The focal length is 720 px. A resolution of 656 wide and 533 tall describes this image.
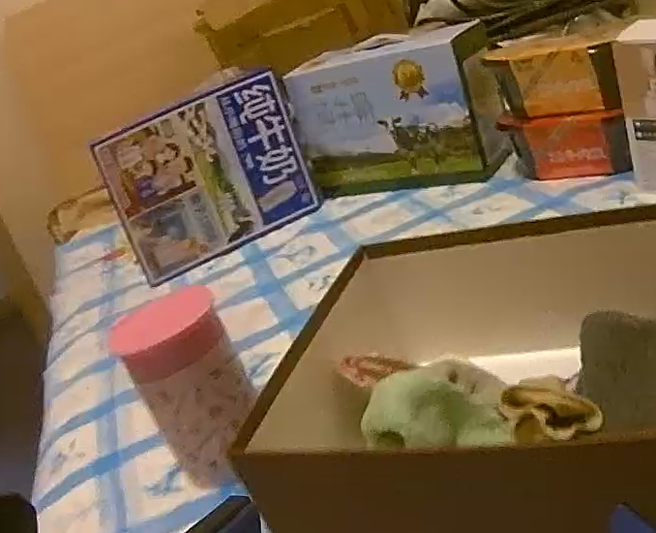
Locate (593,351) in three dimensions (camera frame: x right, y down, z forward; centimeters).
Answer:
(16.8, 5.3, 43.6)

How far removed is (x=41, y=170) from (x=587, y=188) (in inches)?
54.78

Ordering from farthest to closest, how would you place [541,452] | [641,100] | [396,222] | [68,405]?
1. [396,222]
2. [68,405]
3. [641,100]
4. [541,452]

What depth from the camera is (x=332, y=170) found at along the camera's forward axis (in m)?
1.084

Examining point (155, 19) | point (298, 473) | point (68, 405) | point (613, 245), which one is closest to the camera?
point (298, 473)

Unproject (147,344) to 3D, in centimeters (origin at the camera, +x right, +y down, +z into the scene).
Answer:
(-13.2, 5.4, 51.4)

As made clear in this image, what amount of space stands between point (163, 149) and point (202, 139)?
5.8 cm

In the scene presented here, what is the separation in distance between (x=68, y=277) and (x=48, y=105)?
0.631m

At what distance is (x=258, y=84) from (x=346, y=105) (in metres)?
0.129

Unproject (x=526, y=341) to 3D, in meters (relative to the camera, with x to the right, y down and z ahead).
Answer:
(0.159, 0.060, 0.564)

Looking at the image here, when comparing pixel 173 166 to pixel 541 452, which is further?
pixel 173 166

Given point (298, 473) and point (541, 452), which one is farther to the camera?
point (298, 473)

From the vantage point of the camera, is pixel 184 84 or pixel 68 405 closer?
pixel 68 405

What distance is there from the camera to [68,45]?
5.313 feet

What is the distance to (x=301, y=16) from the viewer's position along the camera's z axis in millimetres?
1559

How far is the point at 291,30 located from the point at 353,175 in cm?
61.4

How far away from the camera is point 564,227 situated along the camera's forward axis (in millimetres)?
506

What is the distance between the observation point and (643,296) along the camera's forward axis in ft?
1.660

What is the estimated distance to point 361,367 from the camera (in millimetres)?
503

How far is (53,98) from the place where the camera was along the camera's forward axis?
5.396 feet

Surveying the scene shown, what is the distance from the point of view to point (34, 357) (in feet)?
8.004

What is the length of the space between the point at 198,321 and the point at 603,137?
561 mm

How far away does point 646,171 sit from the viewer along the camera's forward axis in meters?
0.757
